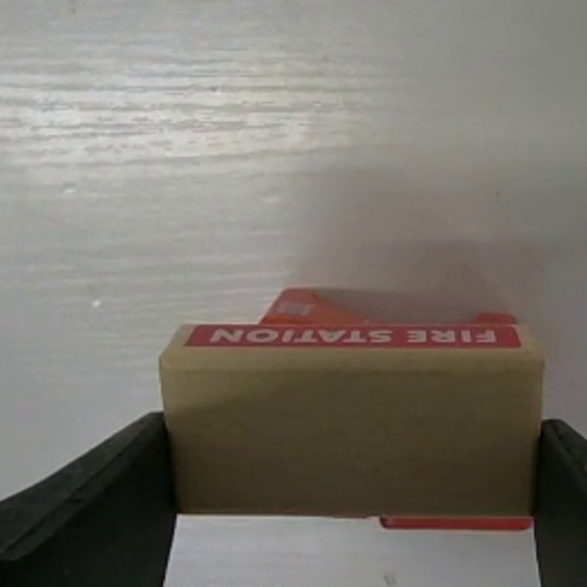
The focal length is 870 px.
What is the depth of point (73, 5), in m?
0.202
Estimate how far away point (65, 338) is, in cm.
22.3
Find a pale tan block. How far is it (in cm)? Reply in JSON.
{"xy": [351, 433], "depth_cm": 13.9}
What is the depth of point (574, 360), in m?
0.217
